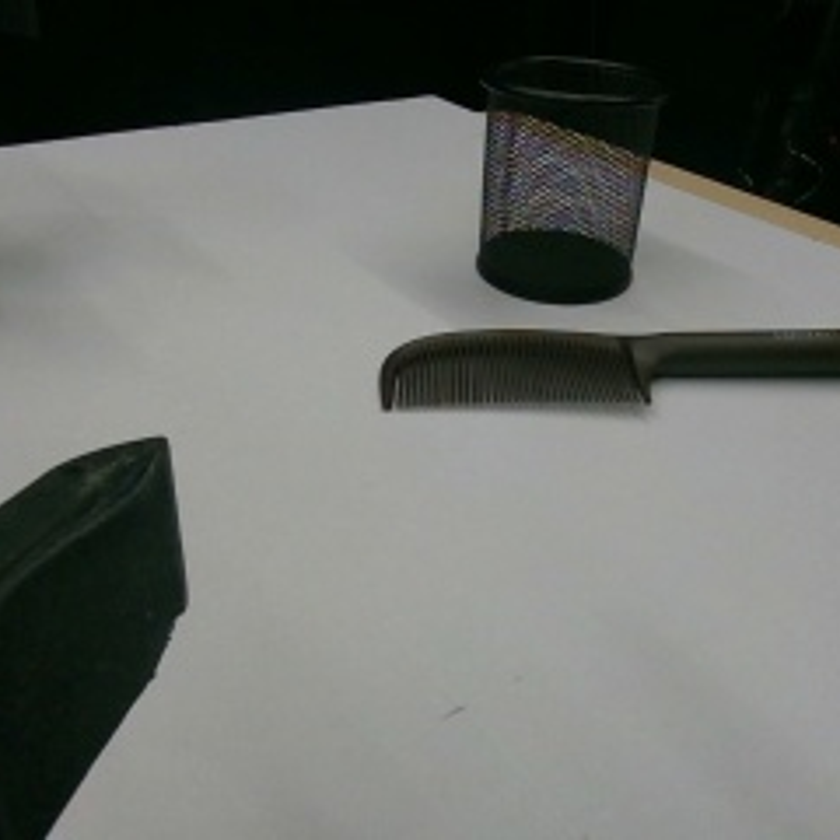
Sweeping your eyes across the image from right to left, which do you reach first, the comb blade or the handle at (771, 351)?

The handle.

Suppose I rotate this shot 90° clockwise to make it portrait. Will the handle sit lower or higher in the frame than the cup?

Lower.

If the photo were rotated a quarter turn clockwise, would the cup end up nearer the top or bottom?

Bottom.

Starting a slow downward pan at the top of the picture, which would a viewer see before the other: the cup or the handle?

The cup.

